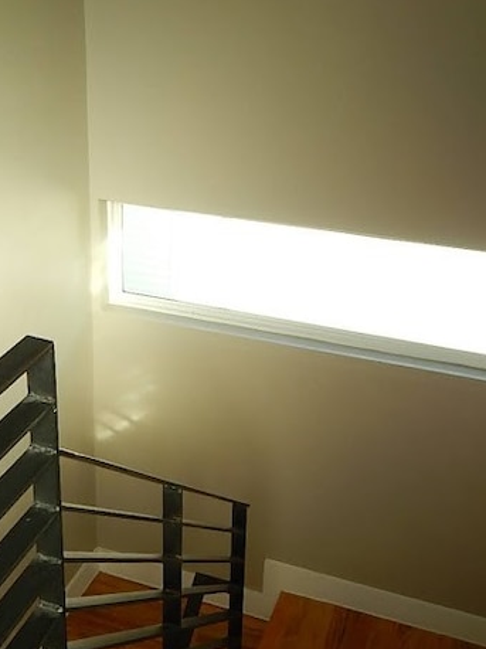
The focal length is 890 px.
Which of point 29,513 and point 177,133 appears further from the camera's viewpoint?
point 177,133

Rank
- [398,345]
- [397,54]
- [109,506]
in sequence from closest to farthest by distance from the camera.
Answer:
[397,54] → [398,345] → [109,506]

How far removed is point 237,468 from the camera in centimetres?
388

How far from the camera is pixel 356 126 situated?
10.2 ft

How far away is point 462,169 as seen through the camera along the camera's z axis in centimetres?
306

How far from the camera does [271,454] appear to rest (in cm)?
381

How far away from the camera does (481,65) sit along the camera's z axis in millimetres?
2897

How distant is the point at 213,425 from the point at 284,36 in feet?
5.42

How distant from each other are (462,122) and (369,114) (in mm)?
317

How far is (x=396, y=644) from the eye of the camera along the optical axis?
12.8 ft

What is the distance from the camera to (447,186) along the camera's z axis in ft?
10.2

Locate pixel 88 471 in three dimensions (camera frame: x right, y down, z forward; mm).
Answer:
(-698, 658, 4023)

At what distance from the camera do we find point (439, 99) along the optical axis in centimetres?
298

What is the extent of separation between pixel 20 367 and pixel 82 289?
234 centimetres

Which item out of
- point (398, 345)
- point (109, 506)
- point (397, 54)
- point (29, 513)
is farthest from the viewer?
point (109, 506)

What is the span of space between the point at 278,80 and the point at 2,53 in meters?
0.98

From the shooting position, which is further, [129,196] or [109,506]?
[109,506]

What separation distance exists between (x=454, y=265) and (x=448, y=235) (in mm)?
190

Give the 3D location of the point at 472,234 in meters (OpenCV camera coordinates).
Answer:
(0.80, -0.32, 3.14)

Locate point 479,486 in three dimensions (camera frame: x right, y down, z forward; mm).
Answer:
(918, 626, 3564)

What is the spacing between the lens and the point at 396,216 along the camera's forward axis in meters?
3.20

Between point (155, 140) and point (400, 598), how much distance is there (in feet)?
7.21

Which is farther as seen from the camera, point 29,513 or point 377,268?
point 377,268
